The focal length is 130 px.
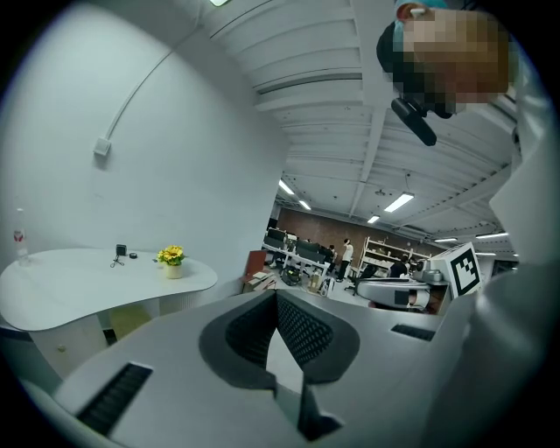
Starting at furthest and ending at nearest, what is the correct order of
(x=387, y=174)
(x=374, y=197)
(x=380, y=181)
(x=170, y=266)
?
(x=374, y=197) → (x=380, y=181) → (x=387, y=174) → (x=170, y=266)

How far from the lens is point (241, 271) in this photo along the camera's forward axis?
1.72 m

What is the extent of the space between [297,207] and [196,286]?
18.416 ft

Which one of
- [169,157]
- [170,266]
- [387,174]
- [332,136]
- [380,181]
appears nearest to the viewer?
[170,266]

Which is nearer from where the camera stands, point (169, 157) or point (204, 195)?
point (169, 157)

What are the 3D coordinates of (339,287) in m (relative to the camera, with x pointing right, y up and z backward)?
(2.024, -2.131, -3.979)

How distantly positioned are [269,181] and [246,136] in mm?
682

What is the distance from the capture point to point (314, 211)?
592.7 cm

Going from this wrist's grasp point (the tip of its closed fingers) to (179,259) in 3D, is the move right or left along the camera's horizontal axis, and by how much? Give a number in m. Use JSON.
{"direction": "left", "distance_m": 0.544}

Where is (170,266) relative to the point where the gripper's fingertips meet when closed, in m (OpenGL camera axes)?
(-0.566, -0.164, -0.440)

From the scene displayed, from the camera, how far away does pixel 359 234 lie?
5257 millimetres

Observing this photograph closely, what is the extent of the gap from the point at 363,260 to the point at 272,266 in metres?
3.92

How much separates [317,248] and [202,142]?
343.6 centimetres

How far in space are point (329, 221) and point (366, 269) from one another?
2648 mm

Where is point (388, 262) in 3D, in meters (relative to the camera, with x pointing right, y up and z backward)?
(4.654, -1.640, -4.527)

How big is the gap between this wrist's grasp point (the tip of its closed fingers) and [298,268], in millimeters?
4365

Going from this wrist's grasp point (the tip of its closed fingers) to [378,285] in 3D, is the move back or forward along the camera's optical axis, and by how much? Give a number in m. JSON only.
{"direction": "forward", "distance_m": 0.029}

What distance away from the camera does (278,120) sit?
158.6 cm

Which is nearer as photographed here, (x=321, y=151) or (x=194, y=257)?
(x=194, y=257)

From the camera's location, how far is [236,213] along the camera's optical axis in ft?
4.63

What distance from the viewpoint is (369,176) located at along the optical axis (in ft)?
7.56

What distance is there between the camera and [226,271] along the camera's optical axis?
4.784 feet

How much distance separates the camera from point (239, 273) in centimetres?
168.4

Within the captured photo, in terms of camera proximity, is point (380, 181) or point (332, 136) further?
point (380, 181)

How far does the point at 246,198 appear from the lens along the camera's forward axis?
1487 mm

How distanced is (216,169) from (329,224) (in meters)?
5.45

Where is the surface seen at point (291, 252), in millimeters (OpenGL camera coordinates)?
(385, -844, -3884)
